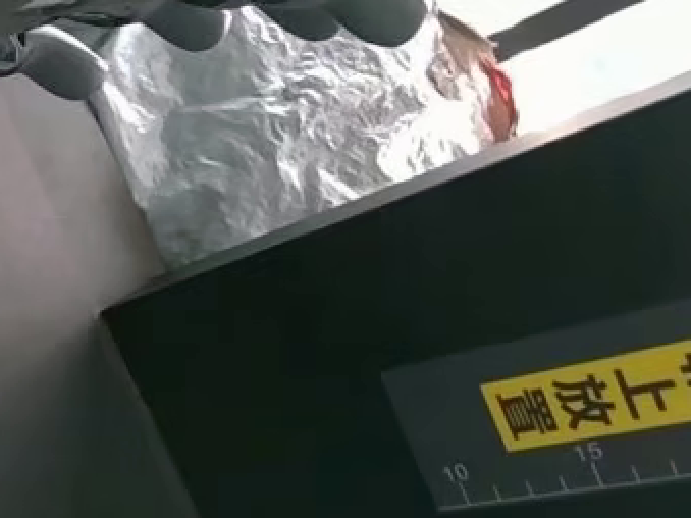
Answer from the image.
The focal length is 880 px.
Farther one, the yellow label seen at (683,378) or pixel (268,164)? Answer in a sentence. Of the yellow label seen at (683,378) and pixel (268,164), the camera is farther from pixel (268,164).
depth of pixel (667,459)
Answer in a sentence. Measured from the camera, pixel (667,459) is 24.8 centimetres away.
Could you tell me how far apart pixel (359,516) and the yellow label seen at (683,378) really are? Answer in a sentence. Measured in 3D, the distance from pixel (359,516) to the yellow label seen at (683,378) is 11.0 centimetres.
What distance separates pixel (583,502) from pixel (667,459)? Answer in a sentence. The direct distance between pixel (583,502) and pixel (667,459) works out to 2.7 centimetres.
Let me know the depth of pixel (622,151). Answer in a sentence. From the look of it, pixel (622,151) is 22.9 centimetres from the camera.
